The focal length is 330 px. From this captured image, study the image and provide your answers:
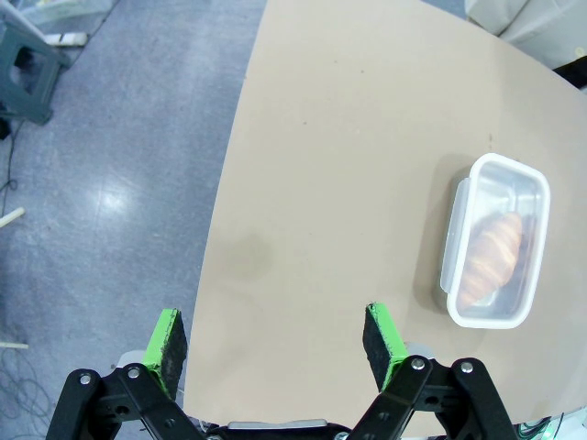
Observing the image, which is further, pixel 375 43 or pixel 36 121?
pixel 36 121

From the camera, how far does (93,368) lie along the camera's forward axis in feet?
3.872

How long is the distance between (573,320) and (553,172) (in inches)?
10.03

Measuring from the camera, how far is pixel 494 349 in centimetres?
38.9

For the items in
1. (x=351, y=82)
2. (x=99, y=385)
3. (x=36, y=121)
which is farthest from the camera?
(x=36, y=121)

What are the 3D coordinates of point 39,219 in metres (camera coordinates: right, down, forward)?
(-1.095, -0.021, 1.149)

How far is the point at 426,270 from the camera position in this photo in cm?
37.5

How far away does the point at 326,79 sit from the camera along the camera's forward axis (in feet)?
1.164

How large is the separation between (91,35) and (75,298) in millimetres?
1155

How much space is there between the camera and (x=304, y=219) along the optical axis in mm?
360

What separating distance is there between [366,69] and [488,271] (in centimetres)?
29.8

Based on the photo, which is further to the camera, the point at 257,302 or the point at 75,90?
the point at 75,90

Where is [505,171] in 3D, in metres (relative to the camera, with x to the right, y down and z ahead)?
(0.262, -0.065, 0.351)

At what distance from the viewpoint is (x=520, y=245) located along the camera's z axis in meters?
0.371

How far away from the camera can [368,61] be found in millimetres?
358

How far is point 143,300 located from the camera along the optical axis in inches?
46.28

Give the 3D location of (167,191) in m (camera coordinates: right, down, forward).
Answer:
(-0.464, -0.123, 1.166)

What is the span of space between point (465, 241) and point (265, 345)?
250 millimetres

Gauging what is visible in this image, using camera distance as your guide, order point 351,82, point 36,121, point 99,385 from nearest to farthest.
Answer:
1. point 99,385
2. point 351,82
3. point 36,121

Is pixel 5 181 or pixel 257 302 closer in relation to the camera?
pixel 257 302

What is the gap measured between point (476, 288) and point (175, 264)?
1042 mm

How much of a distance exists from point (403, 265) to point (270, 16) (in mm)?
337

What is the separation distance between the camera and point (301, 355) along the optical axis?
0.366 metres
